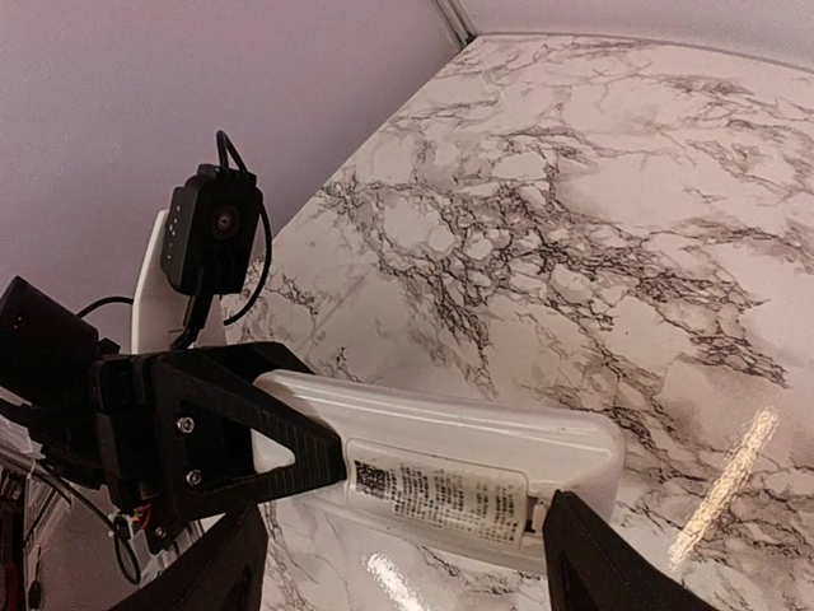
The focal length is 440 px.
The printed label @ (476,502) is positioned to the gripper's right.
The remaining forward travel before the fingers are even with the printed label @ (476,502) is 10 mm.
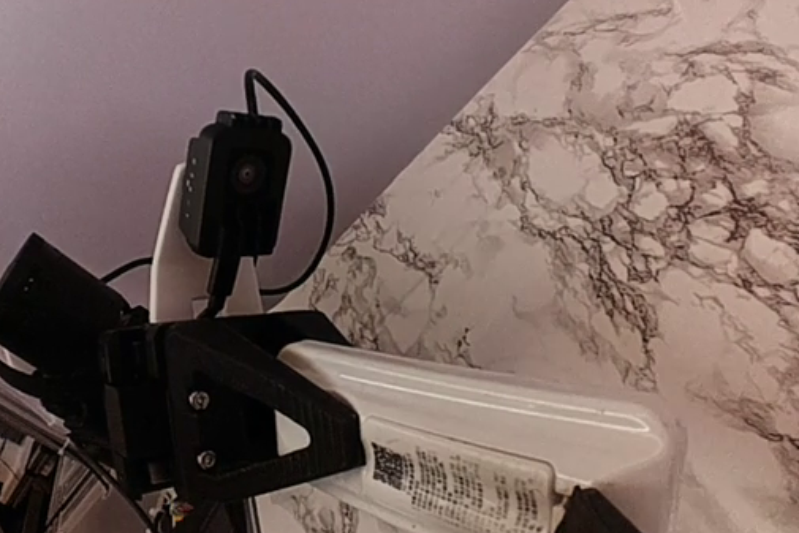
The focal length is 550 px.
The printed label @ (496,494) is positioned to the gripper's right.
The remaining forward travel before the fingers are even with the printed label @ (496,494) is 12 mm.
